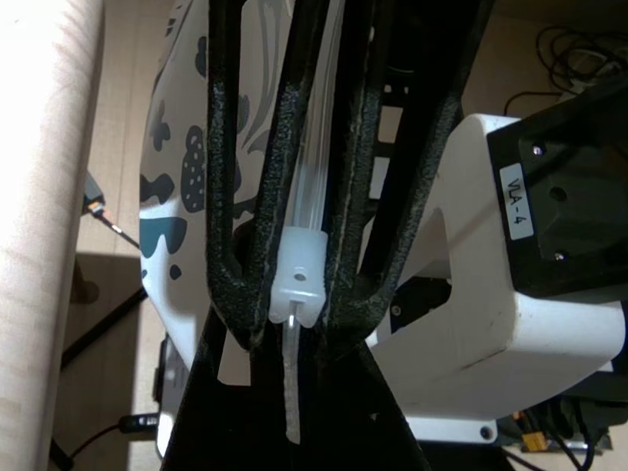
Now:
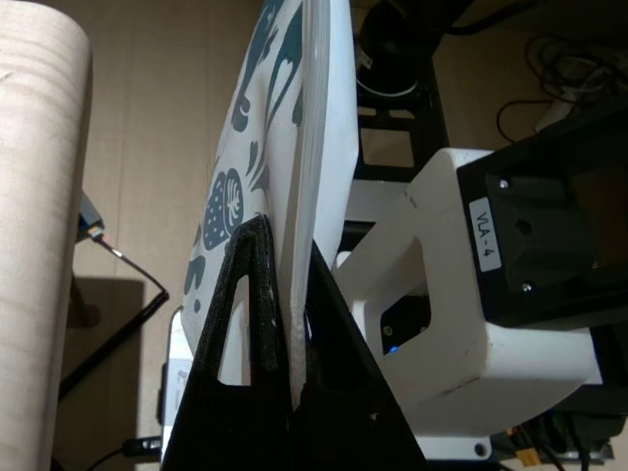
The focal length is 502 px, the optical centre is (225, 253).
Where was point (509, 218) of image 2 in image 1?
[543, 184]
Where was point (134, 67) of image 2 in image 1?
[140, 41]
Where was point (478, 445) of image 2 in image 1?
[484, 429]
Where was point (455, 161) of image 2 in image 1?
[485, 126]
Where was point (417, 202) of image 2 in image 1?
[440, 171]
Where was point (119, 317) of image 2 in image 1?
[118, 294]
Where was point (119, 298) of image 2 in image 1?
[118, 274]
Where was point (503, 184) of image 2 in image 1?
[536, 150]
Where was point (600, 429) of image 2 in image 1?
[606, 417]
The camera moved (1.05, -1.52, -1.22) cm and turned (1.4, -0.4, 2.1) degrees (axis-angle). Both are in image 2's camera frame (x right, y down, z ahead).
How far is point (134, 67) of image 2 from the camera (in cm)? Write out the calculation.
Match in image 1: (140, 41)
Lens distortion: small
With the camera's turn undone = (140, 41) rotated by (-1.4, 0.4, -2.1) degrees = (137, 59)
Disparity in y = 59 - 67 = -8 px, too small to triangulate
Depth by eye: about 129.6 cm
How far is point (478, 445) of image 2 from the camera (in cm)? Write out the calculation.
Match in image 1: (484, 429)
Lens distortion: small
With the camera's turn undone = (484, 429) rotated by (-1.4, 0.4, -2.1) degrees = (497, 434)
Disparity in x = 497 - 478 = 19 px
Pixels from centre = 497 - 225 = 272 px
Depth = (focal length * move right - pixels from centre * move ahead) / disparity = (502 * 1.05 - 272 * (-1.22)) / 19 = (527.1 - (-331.84)) / 19 = 858.94 / 19 = 45.2 cm
